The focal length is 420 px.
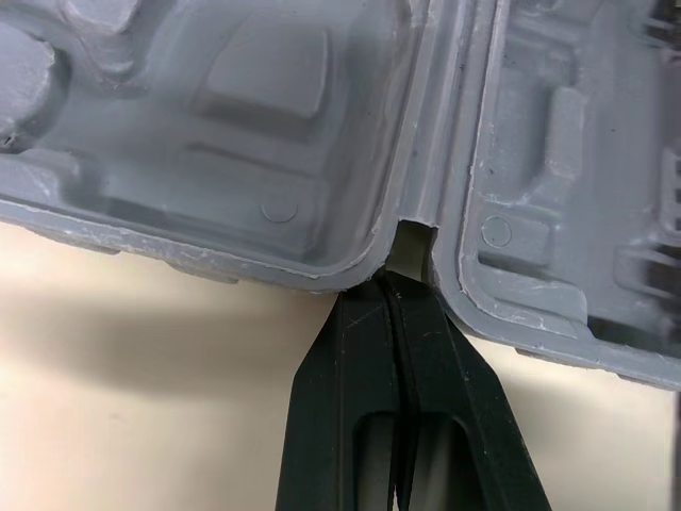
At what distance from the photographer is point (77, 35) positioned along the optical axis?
9.3cm

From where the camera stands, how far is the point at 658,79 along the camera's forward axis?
115 millimetres

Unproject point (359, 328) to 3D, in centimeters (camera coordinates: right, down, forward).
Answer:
(0.3, 1.3, 7.0)

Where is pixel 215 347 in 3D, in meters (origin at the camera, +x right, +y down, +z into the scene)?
(-0.028, 0.020, 0.090)

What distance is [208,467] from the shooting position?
0.086 meters

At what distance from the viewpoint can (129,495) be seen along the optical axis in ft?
0.271

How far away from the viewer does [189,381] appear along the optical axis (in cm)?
8.8

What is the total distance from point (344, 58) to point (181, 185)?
5.1 cm

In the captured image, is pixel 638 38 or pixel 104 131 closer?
pixel 104 131

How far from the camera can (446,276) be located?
77 millimetres

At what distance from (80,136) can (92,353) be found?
0.154 feet

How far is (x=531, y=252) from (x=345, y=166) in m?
0.050

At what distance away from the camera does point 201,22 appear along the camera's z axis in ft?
0.329

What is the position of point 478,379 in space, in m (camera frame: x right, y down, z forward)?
(0.021, 0.019, 0.063)

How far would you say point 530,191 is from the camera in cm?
10.3

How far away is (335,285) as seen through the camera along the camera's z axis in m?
0.078

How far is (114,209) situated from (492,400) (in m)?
0.078

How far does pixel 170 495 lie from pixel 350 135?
0.087m

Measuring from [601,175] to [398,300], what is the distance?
71 mm

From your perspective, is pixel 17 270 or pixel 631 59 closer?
pixel 17 270
